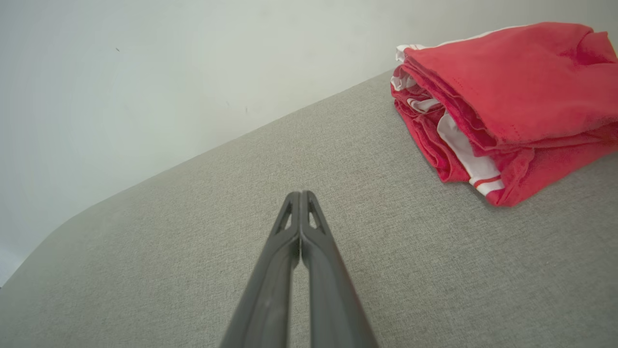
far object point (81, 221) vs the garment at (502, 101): point (81, 221)
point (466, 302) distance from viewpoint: 140 mm
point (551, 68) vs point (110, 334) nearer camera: point (551, 68)
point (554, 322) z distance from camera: 120 mm
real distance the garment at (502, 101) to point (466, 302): 134 mm
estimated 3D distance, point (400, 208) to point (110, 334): 292 mm
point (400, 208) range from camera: 196 mm
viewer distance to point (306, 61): 551 mm
